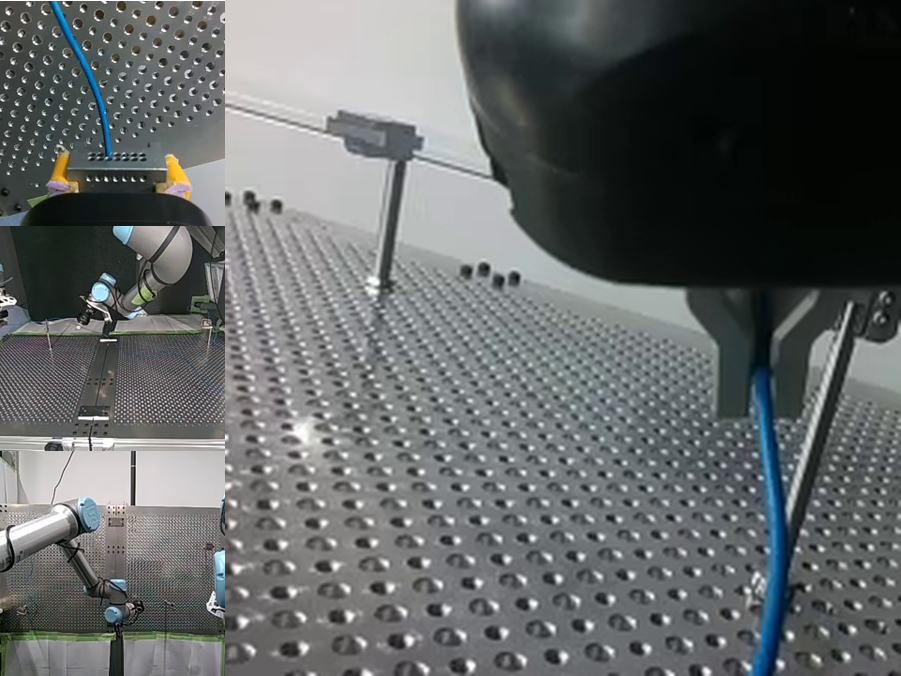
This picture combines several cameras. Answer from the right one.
How far back from the lens is the thin post at (821, 415)?
Answer:
31.1 cm
How far into the scene is the spot at pixel (345, 215), counting from the camera?
Answer:
140.1 cm
The spot at pixel (327, 528) is how far from the camera?
Answer:
31.9 cm
Which is the far one, the spot at pixel (485, 179) or the spot at pixel (446, 328)?
Answer:
the spot at pixel (485, 179)
Do you think the spot at pixel (393, 546) or the spot at pixel (431, 111) is closer to the camera?
Answer:
the spot at pixel (393, 546)
Is the spot at pixel (375, 69) in excess of 100 cm from the lens? Return a boolean.
Answer:
true
Estimate, in the real 3D scene, the distance from the spot at pixel (393, 546) to the thin post at (821, 415).
Answer:
15.4 cm
